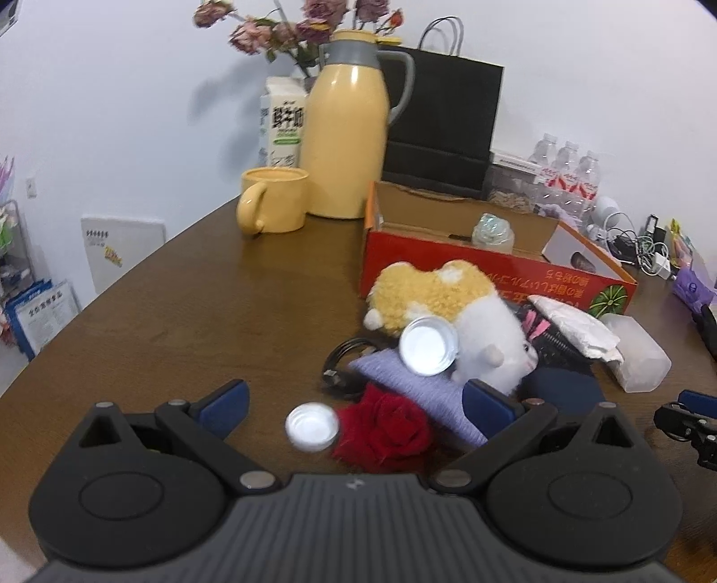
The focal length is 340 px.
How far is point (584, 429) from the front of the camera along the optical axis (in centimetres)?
7.1

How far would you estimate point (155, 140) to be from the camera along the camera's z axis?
73.0cm

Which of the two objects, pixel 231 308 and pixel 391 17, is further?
pixel 391 17

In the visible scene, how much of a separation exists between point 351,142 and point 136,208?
30.29 inches

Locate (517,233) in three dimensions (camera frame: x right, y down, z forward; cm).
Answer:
(26.7, -10.8, 50.2)

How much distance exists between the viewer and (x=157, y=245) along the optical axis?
0.89 meters

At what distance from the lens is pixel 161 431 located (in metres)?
0.08

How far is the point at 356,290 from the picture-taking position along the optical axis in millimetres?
338

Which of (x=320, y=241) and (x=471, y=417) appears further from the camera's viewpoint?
(x=320, y=241)

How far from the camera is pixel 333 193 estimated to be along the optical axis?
19.64 inches

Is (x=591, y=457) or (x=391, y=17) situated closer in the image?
(x=591, y=457)

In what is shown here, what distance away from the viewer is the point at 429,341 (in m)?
0.22

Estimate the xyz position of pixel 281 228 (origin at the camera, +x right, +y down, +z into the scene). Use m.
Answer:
(-0.104, -0.098, 0.446)

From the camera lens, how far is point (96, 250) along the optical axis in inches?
36.43

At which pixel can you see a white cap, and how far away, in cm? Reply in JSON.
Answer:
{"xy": [311, 426], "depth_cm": 18.1}

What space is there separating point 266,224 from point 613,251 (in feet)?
2.64

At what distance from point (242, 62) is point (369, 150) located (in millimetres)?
464

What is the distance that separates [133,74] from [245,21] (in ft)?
1.75
